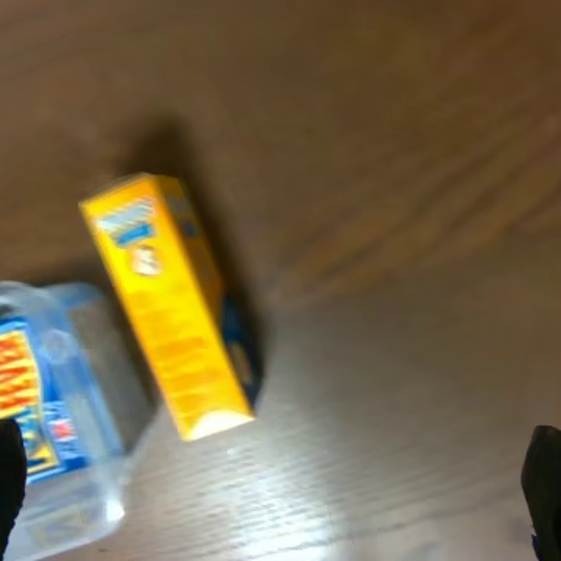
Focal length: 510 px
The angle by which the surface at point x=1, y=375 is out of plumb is 90°.
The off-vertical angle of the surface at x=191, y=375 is 89°.
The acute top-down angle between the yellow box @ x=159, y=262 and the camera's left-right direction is 68°.
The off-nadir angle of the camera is 8°.
